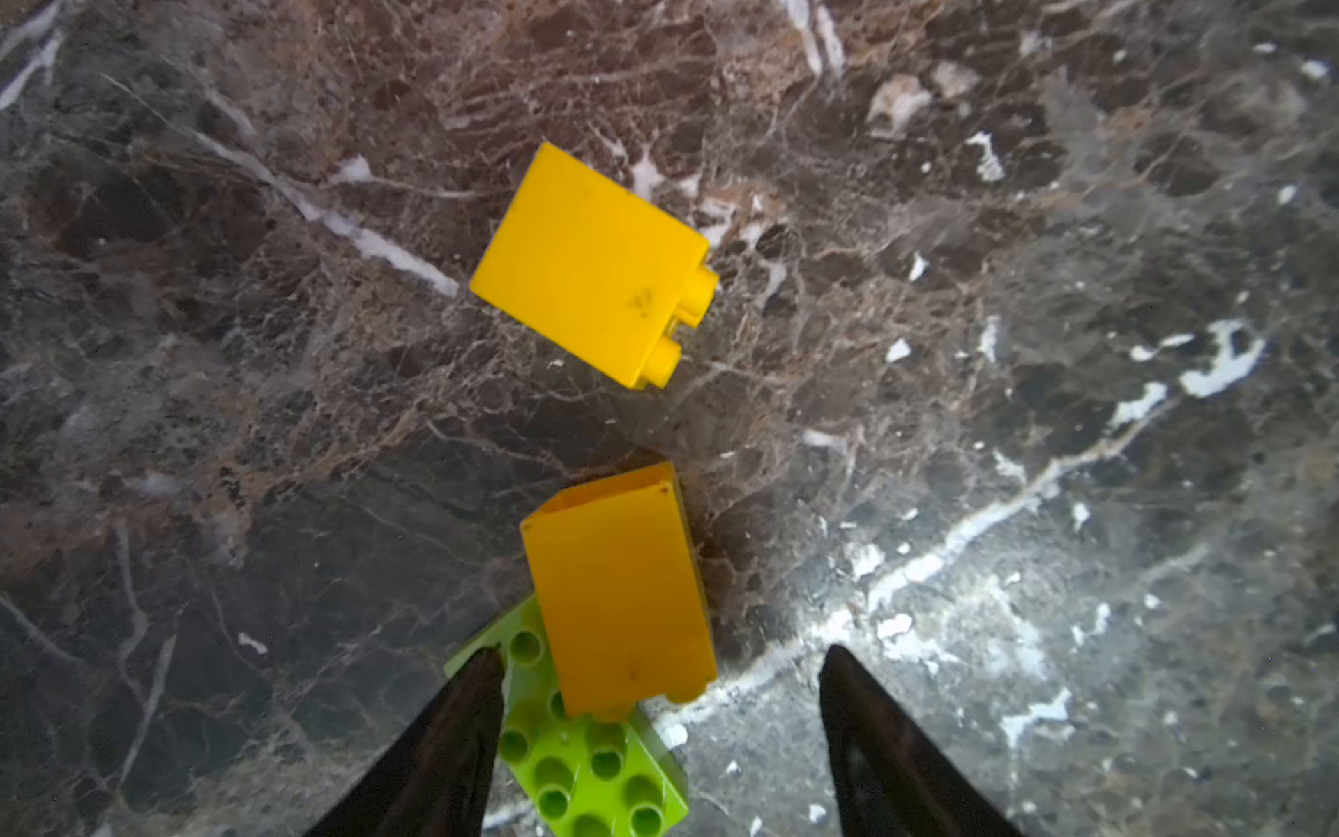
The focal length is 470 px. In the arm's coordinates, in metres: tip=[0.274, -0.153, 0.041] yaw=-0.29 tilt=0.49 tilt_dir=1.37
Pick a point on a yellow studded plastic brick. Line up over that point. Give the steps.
Yellow studded plastic brick: at (607, 536)
Going straight down, the gripper lands at: (651, 675)
Offset right in the image ≈ -0.009 m
Offset up in the image ≈ 0.027 m
Image right, in the arm's axes = (cos(yaw), sin(yaw)) = (cos(-0.29), sin(-0.29)) = (0.958, -0.286)
Image up, in the arm's axes = (-sin(yaw), cos(yaw)) = (0.286, 0.958)
Move = offset right × image right + offset up × image up = -0.009 × (0.958, -0.286) + 0.027 × (0.286, 0.958) = (-0.001, 0.028) m
New position = tip + move = (0.274, -0.153) + (-0.001, 0.028) = (0.273, -0.125) m
Distance to move = √((-0.001)² + 0.028²) = 0.028 m
Already lined up (within 0.02 m)? 0.028 ≥ 0.02, so no
